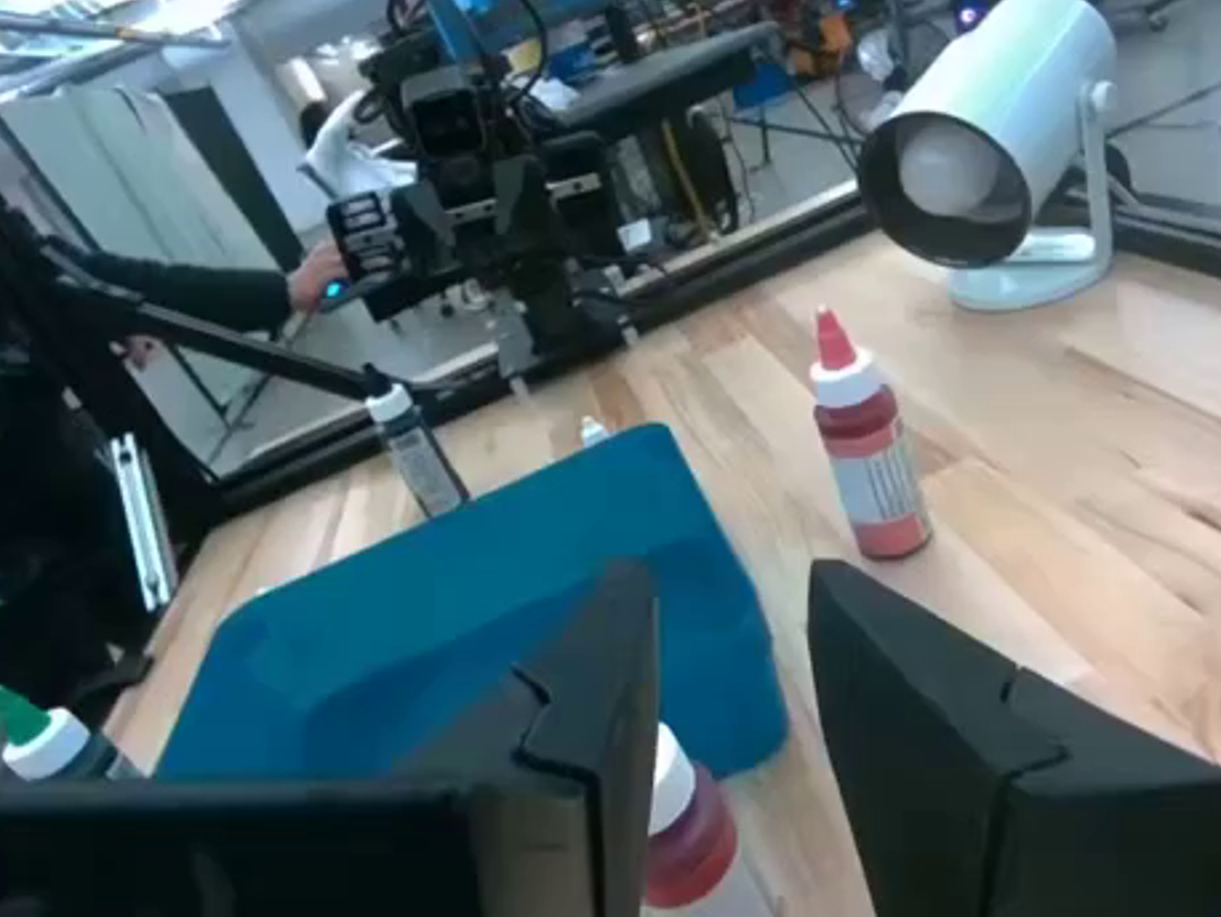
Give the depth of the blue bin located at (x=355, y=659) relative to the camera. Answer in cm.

46.9 centimetres.

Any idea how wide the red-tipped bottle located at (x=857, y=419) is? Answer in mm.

32 millimetres.

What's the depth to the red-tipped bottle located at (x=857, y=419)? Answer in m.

0.360 metres.

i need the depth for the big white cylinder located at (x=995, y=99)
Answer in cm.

47.6 centimetres.

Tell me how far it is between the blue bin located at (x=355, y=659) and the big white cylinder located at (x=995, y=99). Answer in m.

0.468 metres.

